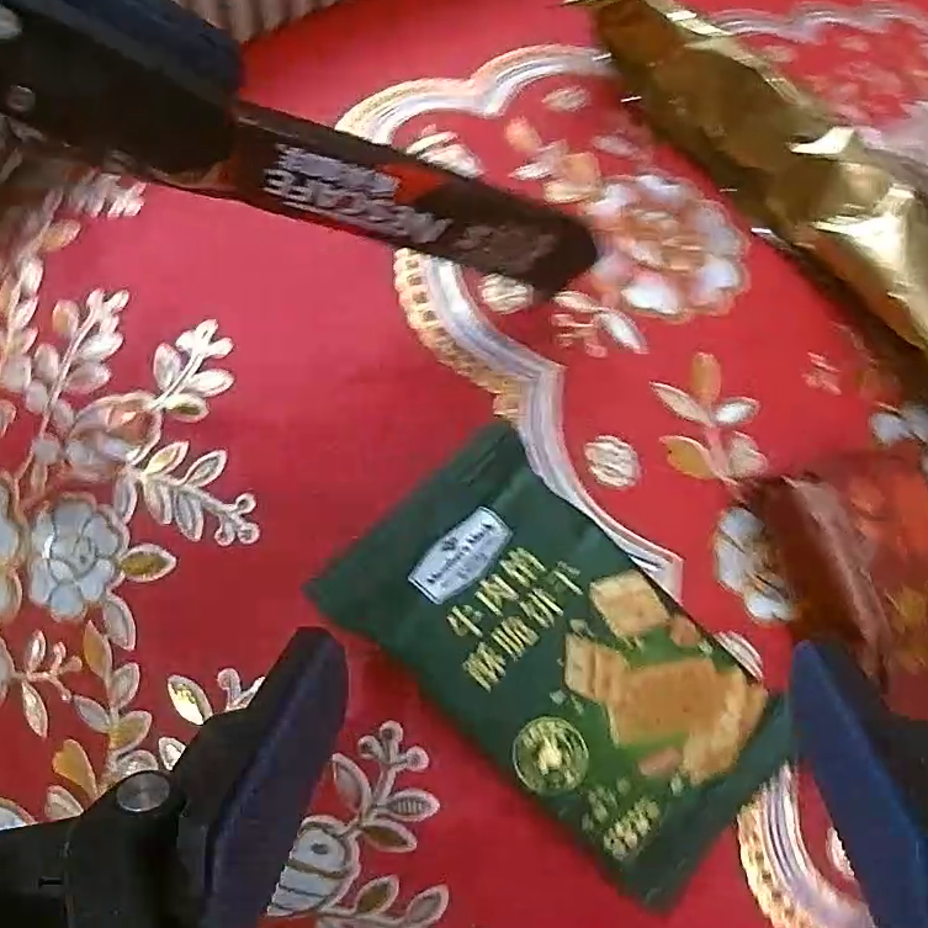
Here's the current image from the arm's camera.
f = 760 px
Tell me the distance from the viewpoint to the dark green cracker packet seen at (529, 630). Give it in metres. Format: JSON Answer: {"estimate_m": 0.142}
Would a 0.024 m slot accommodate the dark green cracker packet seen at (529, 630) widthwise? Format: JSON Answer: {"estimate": false}
